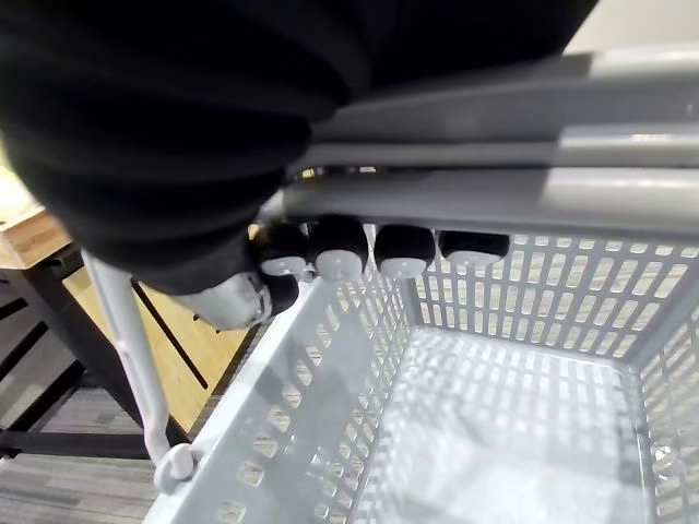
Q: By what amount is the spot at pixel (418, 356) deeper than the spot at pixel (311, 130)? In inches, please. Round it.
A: 11 in
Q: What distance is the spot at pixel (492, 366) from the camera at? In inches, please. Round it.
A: 13 in
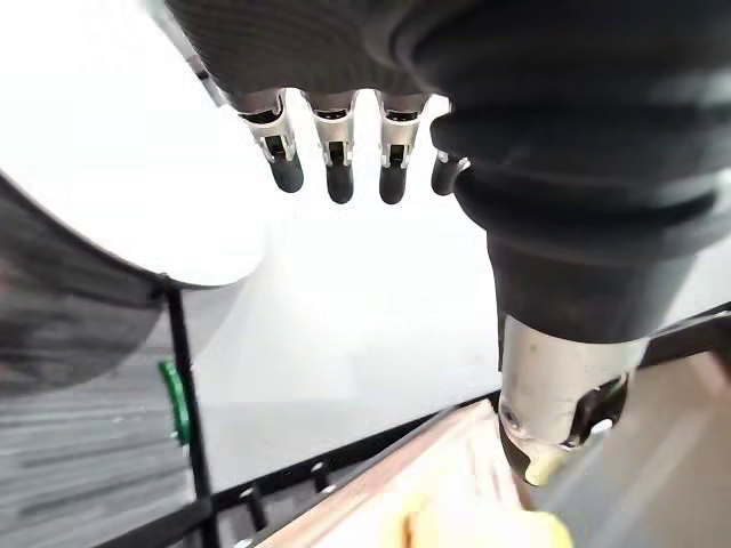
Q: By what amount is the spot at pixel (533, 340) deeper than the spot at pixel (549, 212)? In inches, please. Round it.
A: 1 in
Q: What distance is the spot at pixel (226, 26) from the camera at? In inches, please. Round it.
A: 3 in
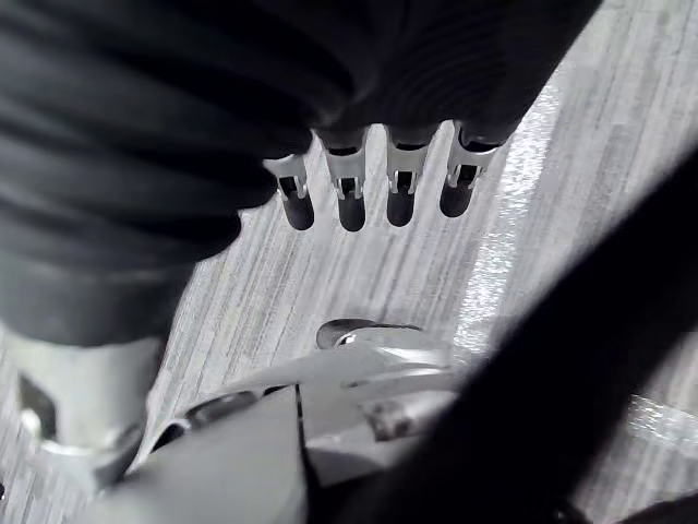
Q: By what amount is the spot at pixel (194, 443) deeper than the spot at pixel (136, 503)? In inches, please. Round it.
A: 1 in
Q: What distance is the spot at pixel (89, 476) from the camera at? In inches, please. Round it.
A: 3 in
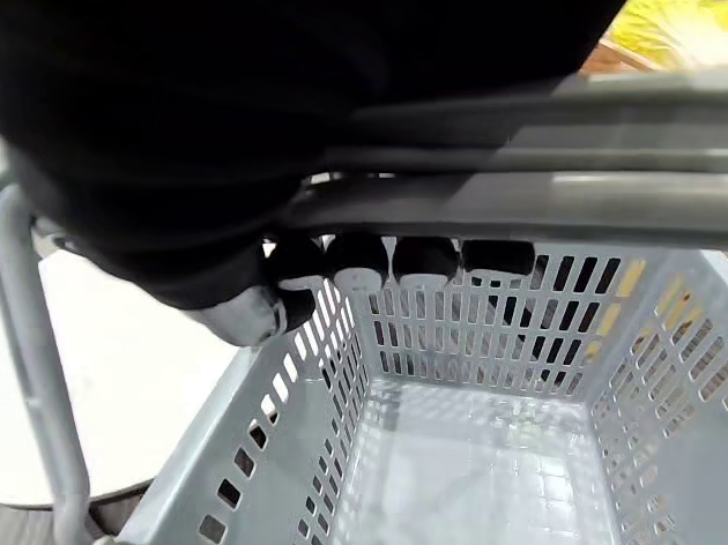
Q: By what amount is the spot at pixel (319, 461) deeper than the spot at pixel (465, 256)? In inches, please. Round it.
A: 6 in
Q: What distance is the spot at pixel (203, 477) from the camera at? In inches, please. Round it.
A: 5 in
